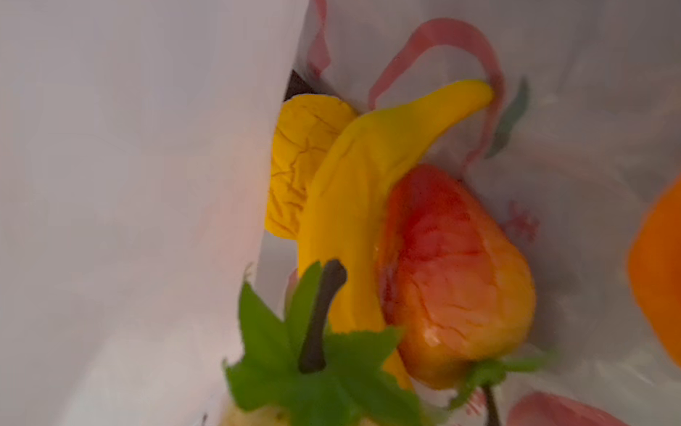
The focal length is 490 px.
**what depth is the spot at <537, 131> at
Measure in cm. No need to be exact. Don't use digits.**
sixteen centimetres

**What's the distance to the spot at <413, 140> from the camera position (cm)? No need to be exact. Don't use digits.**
sixteen centimetres

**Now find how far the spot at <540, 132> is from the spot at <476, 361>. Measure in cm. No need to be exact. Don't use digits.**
seven centimetres

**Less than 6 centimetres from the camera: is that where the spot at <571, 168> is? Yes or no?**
no

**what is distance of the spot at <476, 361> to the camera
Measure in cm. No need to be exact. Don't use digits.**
sixteen centimetres

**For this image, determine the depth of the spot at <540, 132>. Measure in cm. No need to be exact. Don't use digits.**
sixteen centimetres

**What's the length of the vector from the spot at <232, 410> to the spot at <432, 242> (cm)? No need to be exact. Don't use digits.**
nine centimetres

